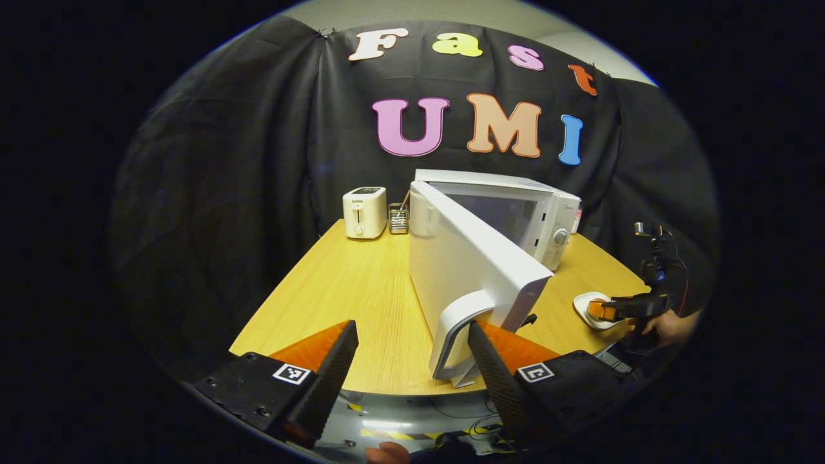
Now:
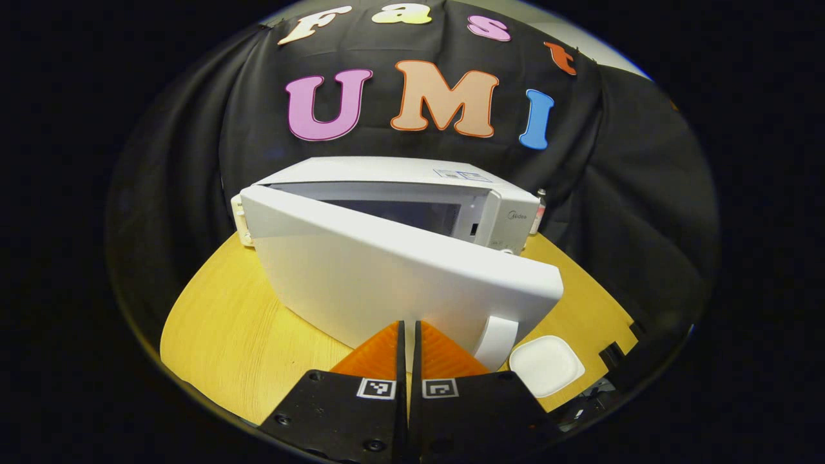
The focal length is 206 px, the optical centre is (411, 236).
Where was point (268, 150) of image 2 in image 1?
[358, 160]
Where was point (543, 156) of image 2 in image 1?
[578, 171]
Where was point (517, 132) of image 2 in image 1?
[557, 152]
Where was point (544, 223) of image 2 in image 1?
[582, 226]
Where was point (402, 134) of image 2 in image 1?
[474, 154]
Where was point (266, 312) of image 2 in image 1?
[396, 281]
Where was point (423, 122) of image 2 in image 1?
[490, 146]
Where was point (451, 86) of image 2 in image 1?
[508, 116]
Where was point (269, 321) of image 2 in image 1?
[401, 287]
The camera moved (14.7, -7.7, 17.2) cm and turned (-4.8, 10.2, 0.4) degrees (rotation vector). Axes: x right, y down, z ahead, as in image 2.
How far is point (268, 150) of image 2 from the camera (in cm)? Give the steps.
In image 1: (358, 160)
Lens distortion: too large to triangulate
Depth by eye ≈ 52.1 cm
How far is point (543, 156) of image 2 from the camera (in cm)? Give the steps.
In image 1: (578, 171)
Lens distortion: too large to triangulate
Depth by eye ≈ 62.1 cm
